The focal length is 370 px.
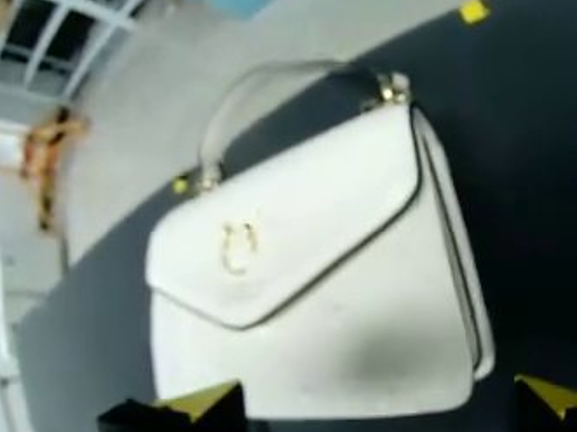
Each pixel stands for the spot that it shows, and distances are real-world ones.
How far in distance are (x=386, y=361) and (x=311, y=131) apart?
16.3cm

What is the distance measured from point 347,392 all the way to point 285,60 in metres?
1.388

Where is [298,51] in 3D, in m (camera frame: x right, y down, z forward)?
(0.013, -0.622, 1.312)

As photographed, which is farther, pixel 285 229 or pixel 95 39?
pixel 95 39

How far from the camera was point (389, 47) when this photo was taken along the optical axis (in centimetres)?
21.6

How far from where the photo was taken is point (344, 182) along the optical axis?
0.153 meters

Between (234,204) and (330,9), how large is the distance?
1.336 m

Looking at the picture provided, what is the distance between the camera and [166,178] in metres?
1.717

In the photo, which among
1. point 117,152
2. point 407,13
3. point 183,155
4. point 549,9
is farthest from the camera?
point 117,152

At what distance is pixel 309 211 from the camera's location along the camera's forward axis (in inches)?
6.35

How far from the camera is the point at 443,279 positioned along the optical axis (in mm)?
122

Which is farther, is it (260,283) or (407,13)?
(407,13)

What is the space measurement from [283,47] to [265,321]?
1394 mm

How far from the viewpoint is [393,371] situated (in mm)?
126

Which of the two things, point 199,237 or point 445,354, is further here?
point 199,237

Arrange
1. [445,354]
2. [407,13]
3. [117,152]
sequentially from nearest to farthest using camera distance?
[445,354] → [407,13] → [117,152]

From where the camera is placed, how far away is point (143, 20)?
94.94 inches

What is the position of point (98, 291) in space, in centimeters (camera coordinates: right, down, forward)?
(-25.3, 9.0, 43.3)

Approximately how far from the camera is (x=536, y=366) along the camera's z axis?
13.9cm

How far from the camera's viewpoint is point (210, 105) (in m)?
1.585

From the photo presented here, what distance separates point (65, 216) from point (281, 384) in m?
3.193

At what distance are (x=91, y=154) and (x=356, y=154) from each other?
2.822 metres

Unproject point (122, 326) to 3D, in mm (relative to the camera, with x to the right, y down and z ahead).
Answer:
(-195, 118, 381)
